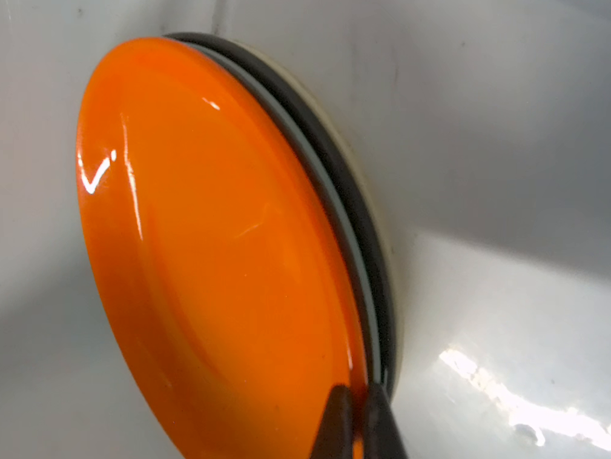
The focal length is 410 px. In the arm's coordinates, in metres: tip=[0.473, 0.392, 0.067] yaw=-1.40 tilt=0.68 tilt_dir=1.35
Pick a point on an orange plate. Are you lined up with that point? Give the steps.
Orange plate: at (223, 282)
Where the gripper would land if it went straight down: (400, 349)
Gap right in the picture ≈ -0.061 m
Gap up in the picture ≈ 0.005 m
Picture right, in the arm's axes = (cos(yaw), sin(yaw)) = (cos(-1.40), sin(-1.40)) = (0.170, -0.985)
Picture up, in the arm's axes = (-sin(yaw), cos(yaw)) = (0.985, 0.170)
Move = gap right · picture right + gap up · picture up = -0.061 · (0.170, -0.985) + 0.005 · (0.985, 0.170) = (-0.005, 0.061) m
Target = tip + move = (0.473, 0.392) + (-0.005, 0.061) = (0.468, 0.453) m
Length of the move = √((-0.005)² + 0.061²) = 0.061 m
Lined up (within 0.02 m)? 0.061 ≥ 0.02, so no
